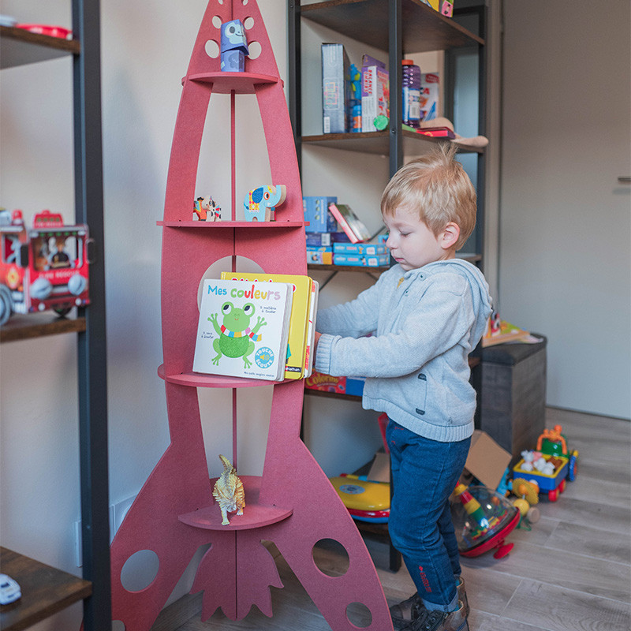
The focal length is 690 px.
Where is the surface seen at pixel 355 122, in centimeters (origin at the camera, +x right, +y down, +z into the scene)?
(11, -54, 195)

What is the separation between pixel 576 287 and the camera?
11.1ft

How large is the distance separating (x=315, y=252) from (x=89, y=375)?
1.02m

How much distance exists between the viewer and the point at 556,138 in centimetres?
338

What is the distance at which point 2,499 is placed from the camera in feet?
4.09

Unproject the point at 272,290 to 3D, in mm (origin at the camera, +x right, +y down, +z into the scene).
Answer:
(-85, -49, 1374)

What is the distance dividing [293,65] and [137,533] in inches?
50.7

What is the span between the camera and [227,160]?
1742 millimetres

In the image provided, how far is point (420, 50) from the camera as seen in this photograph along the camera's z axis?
7.72 ft

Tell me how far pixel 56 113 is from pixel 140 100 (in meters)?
0.22

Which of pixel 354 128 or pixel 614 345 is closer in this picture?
pixel 354 128

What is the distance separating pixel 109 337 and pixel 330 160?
40.3 inches

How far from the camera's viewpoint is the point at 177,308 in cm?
143

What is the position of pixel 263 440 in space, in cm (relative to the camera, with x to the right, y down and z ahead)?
(-15, 35, 196)

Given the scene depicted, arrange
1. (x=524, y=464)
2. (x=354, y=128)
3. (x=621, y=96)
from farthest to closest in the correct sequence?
(x=621, y=96) → (x=524, y=464) → (x=354, y=128)

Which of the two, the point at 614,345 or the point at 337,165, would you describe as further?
the point at 614,345

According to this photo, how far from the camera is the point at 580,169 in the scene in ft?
10.9

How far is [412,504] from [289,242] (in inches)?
24.1

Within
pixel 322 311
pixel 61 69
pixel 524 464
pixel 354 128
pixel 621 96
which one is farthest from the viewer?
pixel 621 96

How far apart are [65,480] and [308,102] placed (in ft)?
4.19

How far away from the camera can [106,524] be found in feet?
3.51

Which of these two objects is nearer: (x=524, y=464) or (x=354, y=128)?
(x=354, y=128)

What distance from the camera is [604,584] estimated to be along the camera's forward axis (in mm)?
1816
